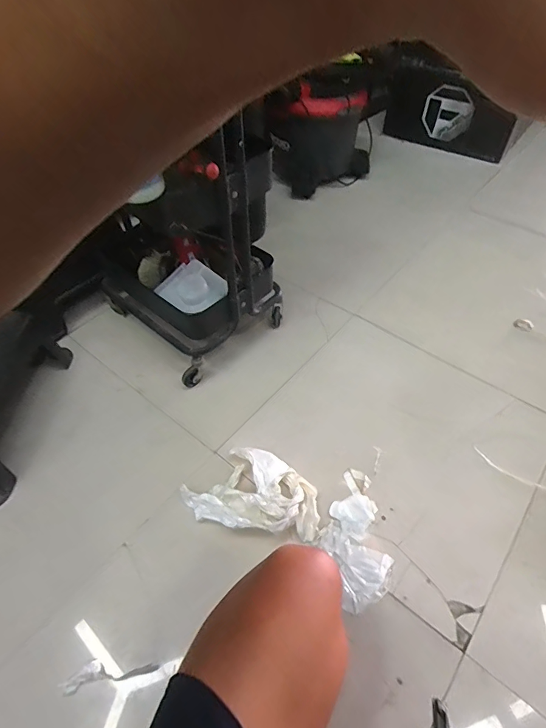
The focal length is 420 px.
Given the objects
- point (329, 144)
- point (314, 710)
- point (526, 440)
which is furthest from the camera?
point (329, 144)

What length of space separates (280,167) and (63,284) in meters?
0.916

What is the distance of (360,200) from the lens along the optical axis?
178.6 cm

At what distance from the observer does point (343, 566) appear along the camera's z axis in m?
0.813

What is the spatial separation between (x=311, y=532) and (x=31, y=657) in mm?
549

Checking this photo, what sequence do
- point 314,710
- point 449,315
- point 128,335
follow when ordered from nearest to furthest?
point 314,710 < point 128,335 < point 449,315

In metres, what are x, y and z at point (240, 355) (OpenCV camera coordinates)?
(-0.092, -0.025, 1.194)

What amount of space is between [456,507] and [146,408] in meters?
0.750

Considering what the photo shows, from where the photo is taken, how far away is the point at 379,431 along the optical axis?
3.425 ft

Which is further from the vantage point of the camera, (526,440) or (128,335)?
(128,335)

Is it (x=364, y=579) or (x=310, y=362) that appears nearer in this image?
(x=364, y=579)

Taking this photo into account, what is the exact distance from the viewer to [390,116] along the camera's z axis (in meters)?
2.078

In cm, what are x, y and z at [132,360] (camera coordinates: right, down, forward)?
(-39.6, -1.1, 118.2)

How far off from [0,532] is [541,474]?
3.909ft

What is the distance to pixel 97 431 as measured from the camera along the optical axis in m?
1.019

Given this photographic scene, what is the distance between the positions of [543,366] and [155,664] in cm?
121.0

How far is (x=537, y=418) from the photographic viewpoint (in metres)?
1.039

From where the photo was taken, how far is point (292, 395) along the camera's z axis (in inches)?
43.01

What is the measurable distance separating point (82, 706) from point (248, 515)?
1.320 feet

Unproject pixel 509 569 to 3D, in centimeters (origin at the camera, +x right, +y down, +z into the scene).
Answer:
(46.1, 40.0, 81.9)

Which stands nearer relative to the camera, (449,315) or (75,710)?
(75,710)

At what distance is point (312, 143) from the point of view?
62.76 inches

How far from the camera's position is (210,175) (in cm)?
73.3
